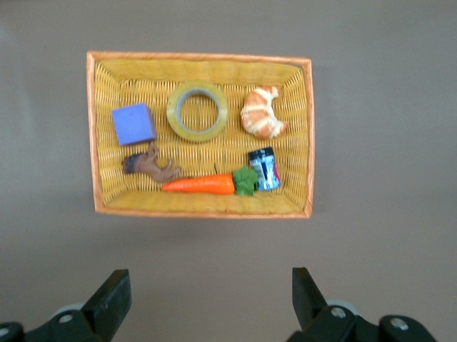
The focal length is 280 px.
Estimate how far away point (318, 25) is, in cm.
54.1
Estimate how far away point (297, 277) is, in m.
0.14
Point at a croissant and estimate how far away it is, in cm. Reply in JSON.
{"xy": [259, 121], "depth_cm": 50.3}
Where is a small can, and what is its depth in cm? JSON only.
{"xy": [262, 162], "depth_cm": 51.0}
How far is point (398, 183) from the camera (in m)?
0.56
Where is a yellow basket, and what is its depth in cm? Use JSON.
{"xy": [123, 78], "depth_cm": 52.7}
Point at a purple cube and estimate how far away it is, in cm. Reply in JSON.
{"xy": [133, 120], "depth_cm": 48.5}
